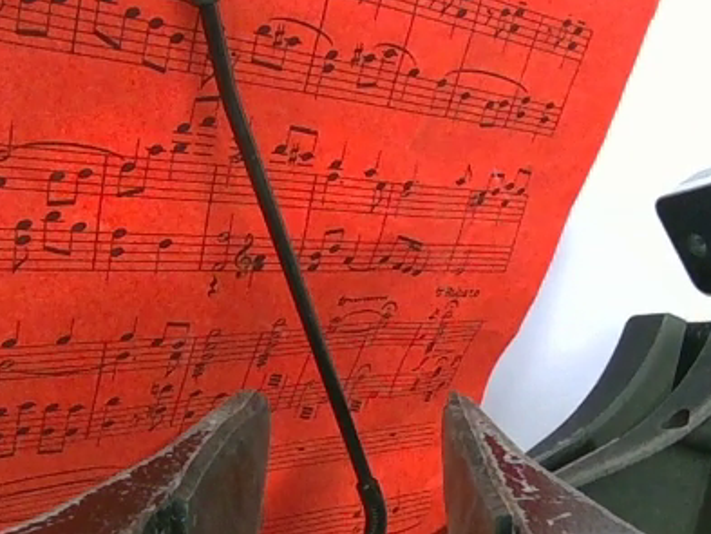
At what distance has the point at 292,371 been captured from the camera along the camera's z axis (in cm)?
17.5

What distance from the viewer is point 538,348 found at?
2.155 feet

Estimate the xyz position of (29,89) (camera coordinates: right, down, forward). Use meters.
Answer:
(-0.048, -0.026, 0.119)

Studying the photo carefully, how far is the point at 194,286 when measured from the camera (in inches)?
5.88

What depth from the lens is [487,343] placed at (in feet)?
0.688

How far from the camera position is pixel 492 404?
0.687m

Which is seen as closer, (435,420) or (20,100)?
(20,100)

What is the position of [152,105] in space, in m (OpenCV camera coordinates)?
(-0.033, -0.026, 0.130)

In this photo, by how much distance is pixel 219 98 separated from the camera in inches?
5.36

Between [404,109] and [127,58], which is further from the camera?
[404,109]

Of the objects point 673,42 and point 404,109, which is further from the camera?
point 673,42

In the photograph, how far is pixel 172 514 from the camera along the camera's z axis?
0.086 m

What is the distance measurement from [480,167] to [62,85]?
0.093m

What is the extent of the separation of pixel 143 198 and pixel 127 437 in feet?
0.168

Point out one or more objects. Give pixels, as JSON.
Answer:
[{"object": "thin wire page clip", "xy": [283, 238]}]

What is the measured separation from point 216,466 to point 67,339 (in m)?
0.049

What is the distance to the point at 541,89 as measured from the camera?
6.99 inches

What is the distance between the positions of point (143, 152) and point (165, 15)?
2.2 cm
